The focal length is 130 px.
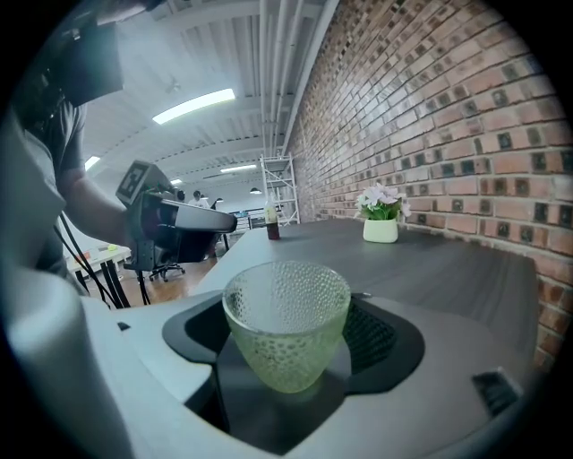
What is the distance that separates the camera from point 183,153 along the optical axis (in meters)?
3.210

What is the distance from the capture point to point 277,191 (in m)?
3.566

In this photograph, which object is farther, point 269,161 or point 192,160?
point 192,160

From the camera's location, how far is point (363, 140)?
0.665 metres

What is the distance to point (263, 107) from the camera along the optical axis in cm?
174.7

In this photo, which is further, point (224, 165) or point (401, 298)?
point (224, 165)

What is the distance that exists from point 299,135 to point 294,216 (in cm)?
154.3

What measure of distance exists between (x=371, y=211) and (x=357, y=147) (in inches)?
22.43

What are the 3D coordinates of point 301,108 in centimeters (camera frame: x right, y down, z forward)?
(21.0, -164.2, 153.0)

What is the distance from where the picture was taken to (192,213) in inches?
5.97

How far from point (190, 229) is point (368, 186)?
2.896 ft

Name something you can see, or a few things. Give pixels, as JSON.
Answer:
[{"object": "pale green dimpled glass cup", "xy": [287, 305]}]

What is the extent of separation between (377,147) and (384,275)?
0.689m

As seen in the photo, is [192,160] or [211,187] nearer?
[192,160]

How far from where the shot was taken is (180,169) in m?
3.958

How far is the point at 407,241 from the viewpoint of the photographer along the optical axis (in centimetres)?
37.3

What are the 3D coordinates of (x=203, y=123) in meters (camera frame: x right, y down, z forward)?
(-1.722, -2.136, 2.155)

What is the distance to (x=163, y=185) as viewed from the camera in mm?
169
